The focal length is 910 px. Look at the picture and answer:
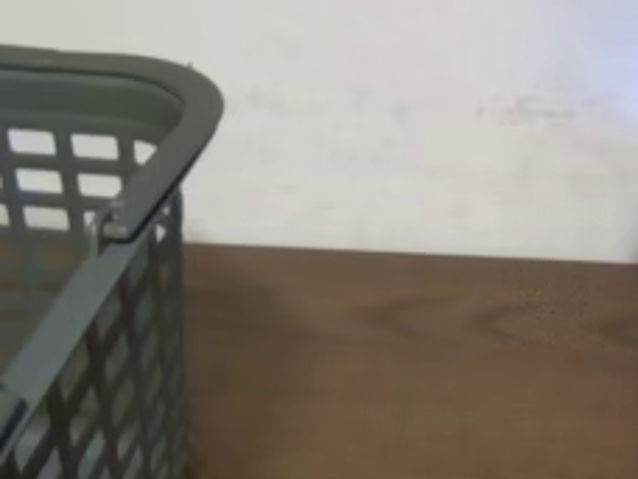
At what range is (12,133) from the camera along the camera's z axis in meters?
0.500

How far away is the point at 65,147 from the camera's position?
0.473 metres

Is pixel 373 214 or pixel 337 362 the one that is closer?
pixel 337 362

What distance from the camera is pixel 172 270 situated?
0.446 metres

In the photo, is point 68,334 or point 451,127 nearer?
point 68,334

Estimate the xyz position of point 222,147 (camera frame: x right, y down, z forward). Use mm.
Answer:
(-80, -78, 806)

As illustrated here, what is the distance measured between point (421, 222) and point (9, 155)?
1.373 ft

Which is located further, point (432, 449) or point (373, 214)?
point (373, 214)

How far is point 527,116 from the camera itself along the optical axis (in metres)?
0.758

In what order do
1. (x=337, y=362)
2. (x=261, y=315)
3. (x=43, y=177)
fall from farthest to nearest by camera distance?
(x=261, y=315)
(x=337, y=362)
(x=43, y=177)

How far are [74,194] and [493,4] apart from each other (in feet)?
1.249

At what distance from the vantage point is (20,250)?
525 mm

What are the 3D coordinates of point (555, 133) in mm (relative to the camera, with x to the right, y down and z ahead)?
(201, -90, 762)

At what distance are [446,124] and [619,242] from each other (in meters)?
0.198

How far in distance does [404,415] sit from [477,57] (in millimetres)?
294

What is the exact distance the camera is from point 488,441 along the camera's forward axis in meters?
0.630

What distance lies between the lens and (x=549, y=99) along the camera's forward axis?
0.748 metres

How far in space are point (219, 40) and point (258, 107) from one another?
6.3 centimetres

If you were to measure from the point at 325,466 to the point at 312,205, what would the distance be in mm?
279

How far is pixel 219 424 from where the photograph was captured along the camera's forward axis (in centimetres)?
65.6

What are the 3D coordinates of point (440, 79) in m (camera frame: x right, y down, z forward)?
(0.101, -0.130, 0.751)

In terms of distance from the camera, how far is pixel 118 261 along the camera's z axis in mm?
345

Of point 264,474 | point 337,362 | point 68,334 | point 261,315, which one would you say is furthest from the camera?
point 261,315
